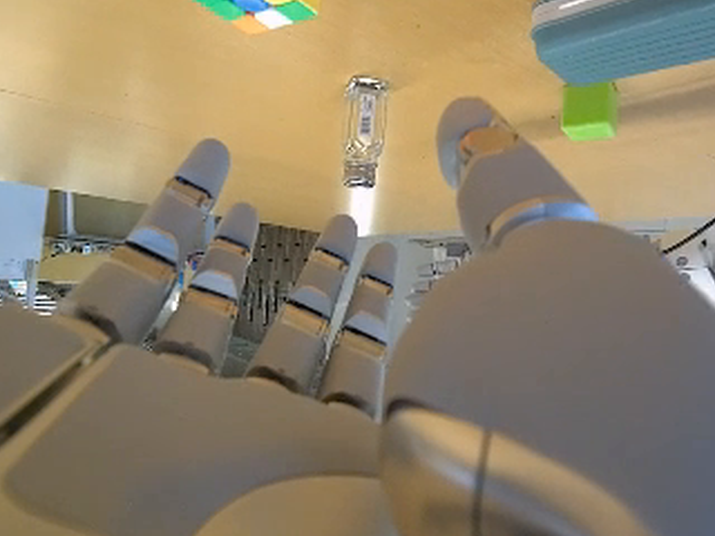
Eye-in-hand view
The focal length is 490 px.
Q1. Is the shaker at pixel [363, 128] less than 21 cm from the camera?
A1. no

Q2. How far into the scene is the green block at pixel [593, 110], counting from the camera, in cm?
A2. 45.1 cm

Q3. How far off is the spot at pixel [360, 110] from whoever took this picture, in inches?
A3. 19.6 in

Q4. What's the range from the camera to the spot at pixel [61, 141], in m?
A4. 0.822 m

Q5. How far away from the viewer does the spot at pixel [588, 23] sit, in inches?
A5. 12.1 in

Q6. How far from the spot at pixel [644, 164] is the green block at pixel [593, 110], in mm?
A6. 331 mm

